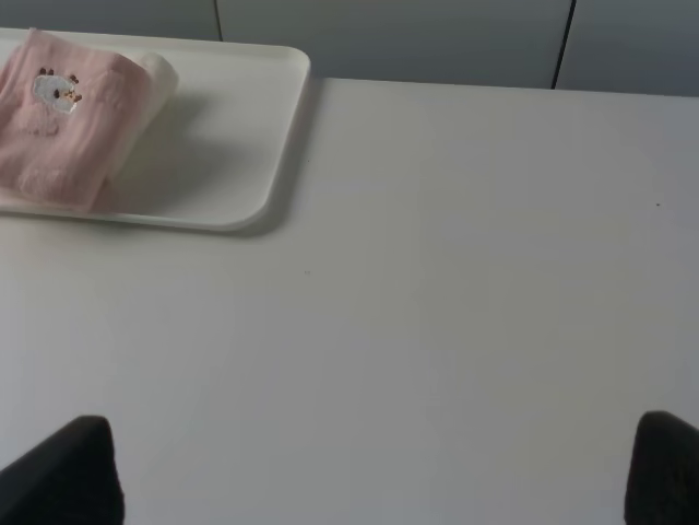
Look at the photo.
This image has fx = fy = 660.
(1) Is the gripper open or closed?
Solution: Open
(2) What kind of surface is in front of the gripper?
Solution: A plain white tabletop
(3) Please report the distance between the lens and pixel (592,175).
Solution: ~54.3 centimetres
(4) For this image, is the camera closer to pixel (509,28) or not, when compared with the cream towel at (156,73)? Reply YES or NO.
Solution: NO
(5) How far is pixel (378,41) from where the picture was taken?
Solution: ~68.0 centimetres
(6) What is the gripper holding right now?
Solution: Nothing
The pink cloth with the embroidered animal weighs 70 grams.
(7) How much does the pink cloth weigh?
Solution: 70 grams
